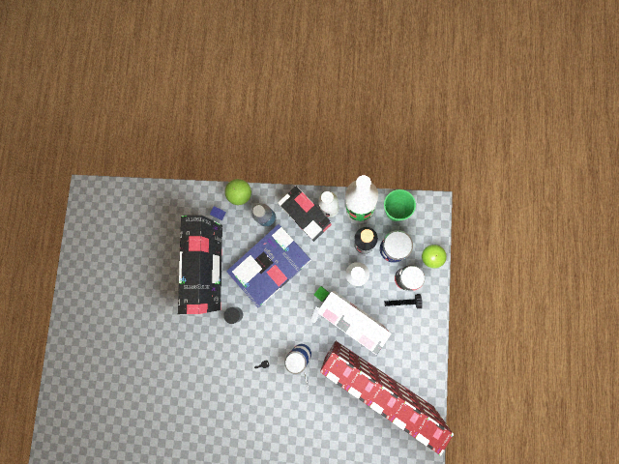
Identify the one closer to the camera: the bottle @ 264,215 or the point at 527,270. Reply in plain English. Closer: the bottle @ 264,215
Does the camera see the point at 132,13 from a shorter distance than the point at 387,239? No
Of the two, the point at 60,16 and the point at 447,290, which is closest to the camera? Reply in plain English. Going with the point at 447,290.
